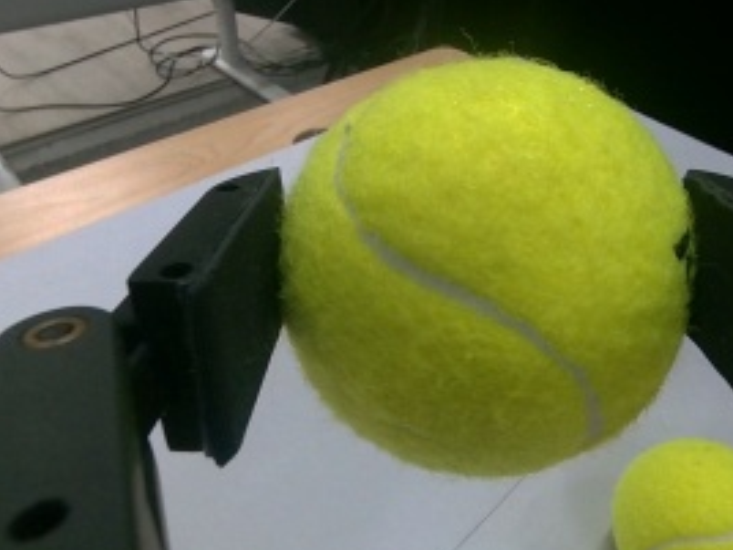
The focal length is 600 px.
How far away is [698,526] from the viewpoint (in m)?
0.20

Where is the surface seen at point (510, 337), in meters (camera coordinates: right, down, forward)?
(0.016, 0.007, 0.064)

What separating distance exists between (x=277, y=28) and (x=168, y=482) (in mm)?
2118

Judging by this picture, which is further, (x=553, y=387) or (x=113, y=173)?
(x=113, y=173)

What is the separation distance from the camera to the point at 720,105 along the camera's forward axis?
1014 millimetres

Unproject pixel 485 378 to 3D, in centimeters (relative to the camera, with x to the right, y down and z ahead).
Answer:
(1.4, 1.2, 6.7)

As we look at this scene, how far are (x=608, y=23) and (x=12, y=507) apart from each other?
4.518 feet

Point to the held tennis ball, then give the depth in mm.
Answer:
(485, 264), 62 mm

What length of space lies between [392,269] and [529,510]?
230 millimetres

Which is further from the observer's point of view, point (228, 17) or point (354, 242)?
point (228, 17)

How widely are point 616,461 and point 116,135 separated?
1.74m

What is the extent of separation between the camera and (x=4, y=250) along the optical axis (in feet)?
1.35

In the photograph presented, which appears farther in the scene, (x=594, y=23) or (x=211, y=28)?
(x=211, y=28)

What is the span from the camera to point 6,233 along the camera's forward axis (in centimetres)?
42.3

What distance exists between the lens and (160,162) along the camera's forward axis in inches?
19.19

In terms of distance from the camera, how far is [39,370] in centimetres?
6.8

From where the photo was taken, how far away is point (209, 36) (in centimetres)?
224.0

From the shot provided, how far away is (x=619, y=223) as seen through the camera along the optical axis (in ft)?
0.21
